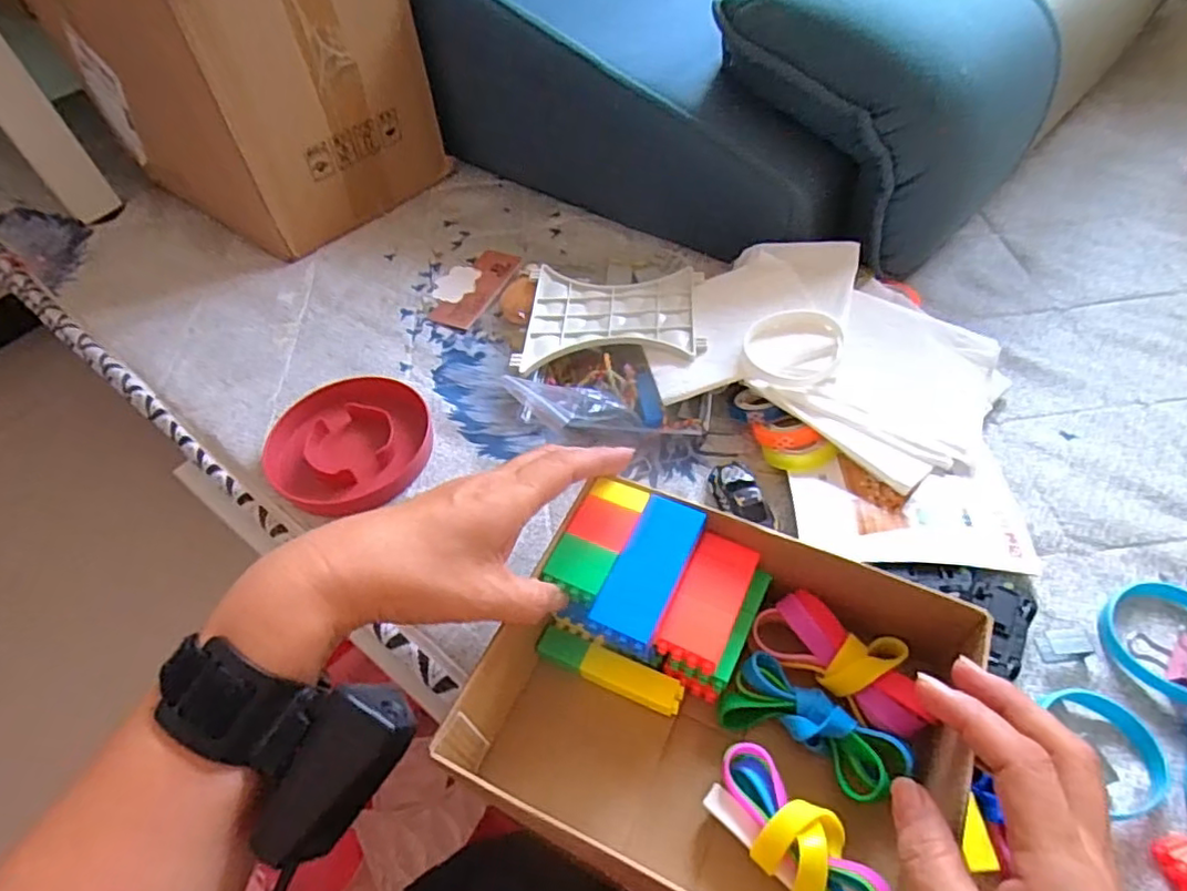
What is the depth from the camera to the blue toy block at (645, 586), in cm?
33.9
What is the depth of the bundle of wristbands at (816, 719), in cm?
33.3
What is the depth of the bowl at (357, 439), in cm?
49.9
